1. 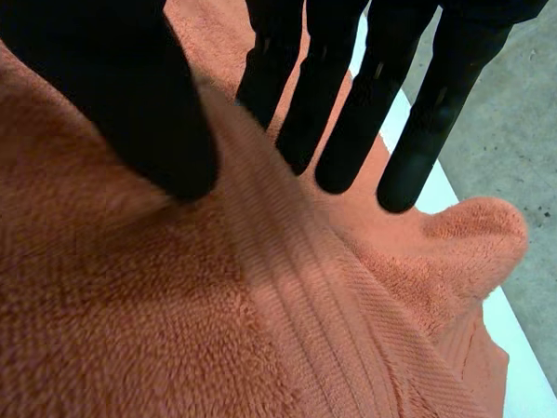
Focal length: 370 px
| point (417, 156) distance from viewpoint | 116 mm |
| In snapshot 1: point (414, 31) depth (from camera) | 111 mm |
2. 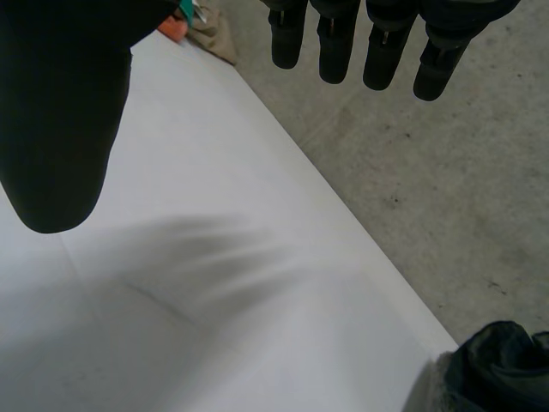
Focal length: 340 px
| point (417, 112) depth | 595 mm |
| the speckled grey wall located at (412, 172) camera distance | 599 mm |
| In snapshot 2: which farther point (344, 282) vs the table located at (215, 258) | point (344, 282) |
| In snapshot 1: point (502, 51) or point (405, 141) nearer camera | point (405, 141) |
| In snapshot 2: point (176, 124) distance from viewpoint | 354 mm |
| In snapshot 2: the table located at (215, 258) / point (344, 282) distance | 191 mm |
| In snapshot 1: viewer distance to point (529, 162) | 424 mm |
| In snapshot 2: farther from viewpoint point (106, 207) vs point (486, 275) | point (486, 275) |
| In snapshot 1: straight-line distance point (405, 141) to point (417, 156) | 6 mm |
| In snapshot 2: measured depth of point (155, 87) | 379 mm |
